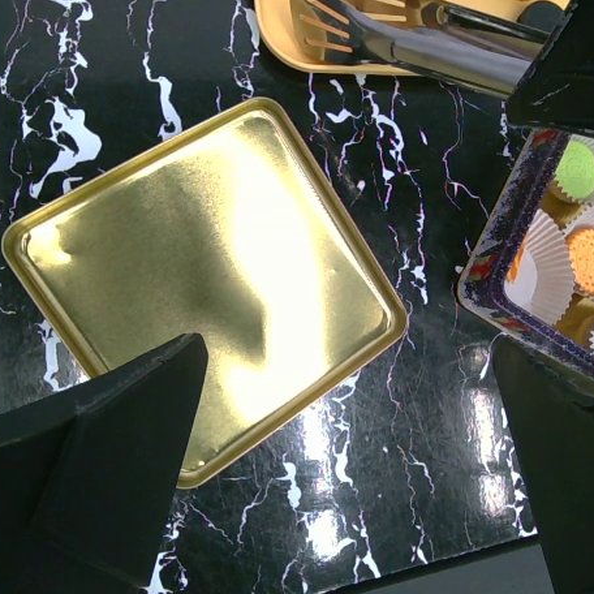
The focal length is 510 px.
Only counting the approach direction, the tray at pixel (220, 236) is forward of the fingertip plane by 141 mm.
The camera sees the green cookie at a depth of 376 mm.
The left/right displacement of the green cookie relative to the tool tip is 164 mm right.
